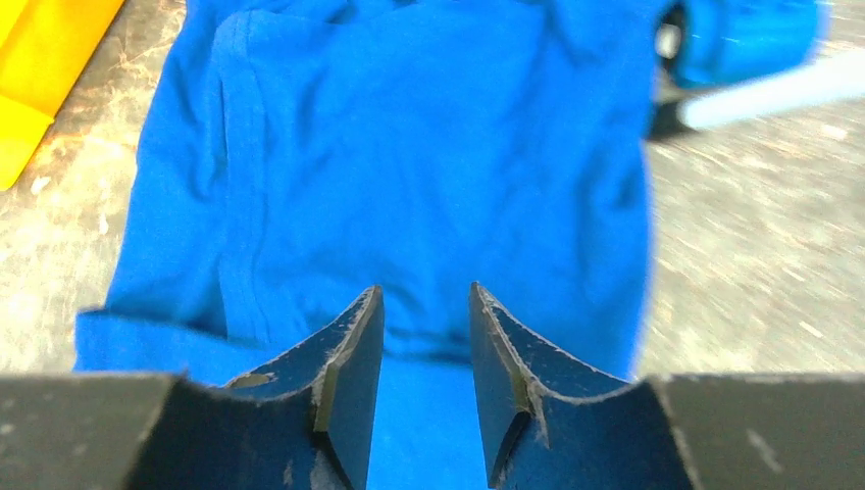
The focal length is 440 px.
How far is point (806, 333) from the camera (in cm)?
20.5
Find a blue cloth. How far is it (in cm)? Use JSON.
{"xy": [389, 145], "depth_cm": 22.1}
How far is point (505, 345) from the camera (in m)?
0.093
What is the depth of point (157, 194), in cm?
22.9
